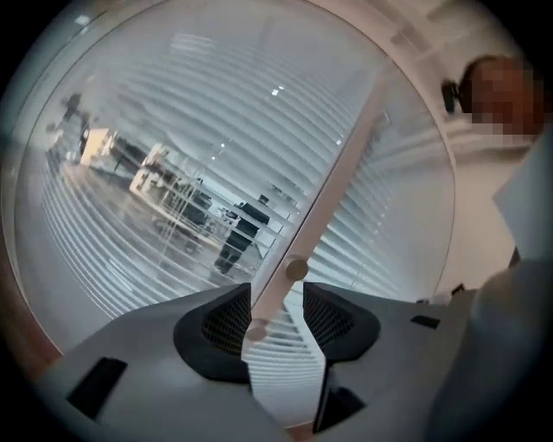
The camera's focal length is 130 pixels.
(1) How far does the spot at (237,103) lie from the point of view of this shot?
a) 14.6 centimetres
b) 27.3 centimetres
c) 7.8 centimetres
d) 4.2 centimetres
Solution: a) 14.6 centimetres
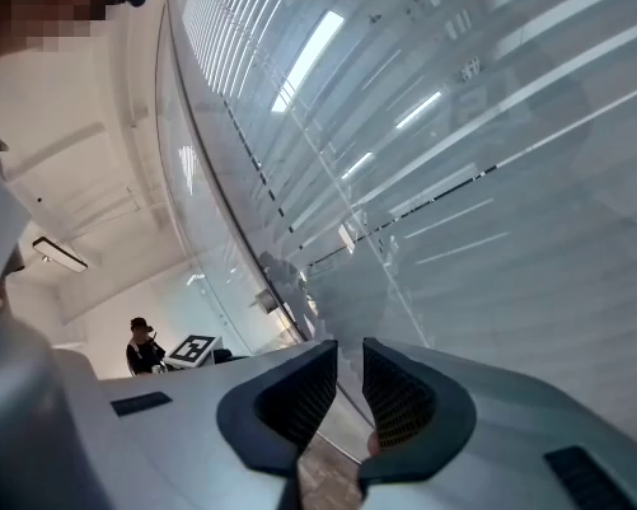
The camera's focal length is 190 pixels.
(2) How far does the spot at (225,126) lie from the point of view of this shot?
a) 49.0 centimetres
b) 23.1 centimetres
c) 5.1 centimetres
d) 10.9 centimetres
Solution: b) 23.1 centimetres
